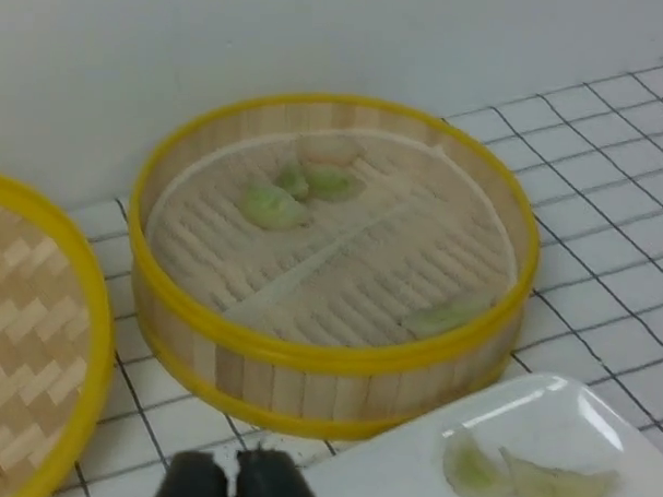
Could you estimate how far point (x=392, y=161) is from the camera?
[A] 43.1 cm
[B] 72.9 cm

B

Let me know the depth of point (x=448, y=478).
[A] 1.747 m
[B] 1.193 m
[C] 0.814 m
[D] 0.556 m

D

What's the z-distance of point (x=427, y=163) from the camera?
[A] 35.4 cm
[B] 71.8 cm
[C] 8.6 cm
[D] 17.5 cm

B

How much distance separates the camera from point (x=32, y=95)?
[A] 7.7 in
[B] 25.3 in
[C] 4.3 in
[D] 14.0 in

B

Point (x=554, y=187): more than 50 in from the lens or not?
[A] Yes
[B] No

B

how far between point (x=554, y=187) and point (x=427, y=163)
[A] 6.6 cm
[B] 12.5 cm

B

